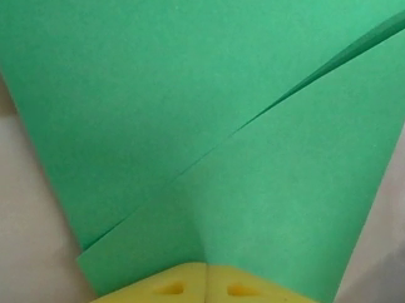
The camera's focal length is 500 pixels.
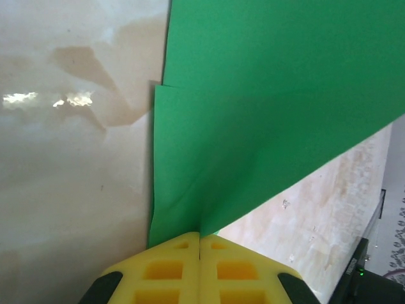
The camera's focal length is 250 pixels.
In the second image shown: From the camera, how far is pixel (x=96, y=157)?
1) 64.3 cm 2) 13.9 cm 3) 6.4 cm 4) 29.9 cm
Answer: 3) 6.4 cm
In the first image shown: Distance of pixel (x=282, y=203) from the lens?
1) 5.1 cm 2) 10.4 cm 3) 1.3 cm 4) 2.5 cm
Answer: 2) 10.4 cm
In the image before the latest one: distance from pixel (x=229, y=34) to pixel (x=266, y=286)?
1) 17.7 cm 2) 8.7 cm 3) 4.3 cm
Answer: 3) 4.3 cm
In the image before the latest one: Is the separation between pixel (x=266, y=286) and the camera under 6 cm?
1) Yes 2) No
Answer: 2) No
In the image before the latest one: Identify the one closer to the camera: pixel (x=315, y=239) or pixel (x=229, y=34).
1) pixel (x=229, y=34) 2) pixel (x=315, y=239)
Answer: 1) pixel (x=229, y=34)
